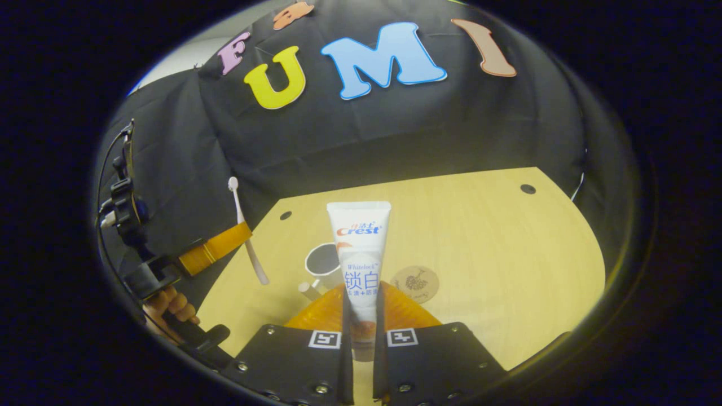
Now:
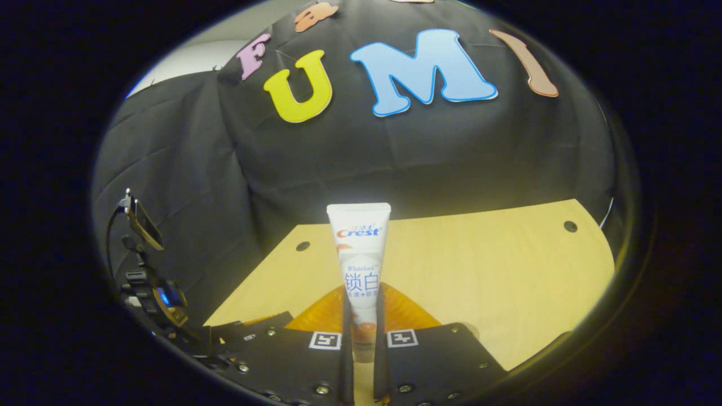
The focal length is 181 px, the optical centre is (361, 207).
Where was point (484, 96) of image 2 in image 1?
[434, 78]
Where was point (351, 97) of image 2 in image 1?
[321, 85]
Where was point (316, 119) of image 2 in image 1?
[291, 105]
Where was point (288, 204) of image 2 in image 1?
[270, 181]
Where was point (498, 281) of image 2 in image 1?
[451, 228]
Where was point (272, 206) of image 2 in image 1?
[255, 185]
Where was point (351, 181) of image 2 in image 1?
[323, 156]
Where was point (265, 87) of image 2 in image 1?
[245, 80]
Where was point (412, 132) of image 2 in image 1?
[373, 111]
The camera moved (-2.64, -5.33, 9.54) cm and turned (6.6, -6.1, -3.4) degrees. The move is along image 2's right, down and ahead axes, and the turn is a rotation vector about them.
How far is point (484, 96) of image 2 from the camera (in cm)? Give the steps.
Same point in image 1: (434, 78)
Lens distortion: too large to triangulate
Depth ≈ 29.0 cm
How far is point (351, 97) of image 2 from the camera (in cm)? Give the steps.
Same point in image 1: (321, 85)
Lens distortion: too large to triangulate
Depth ≈ 46.9 cm
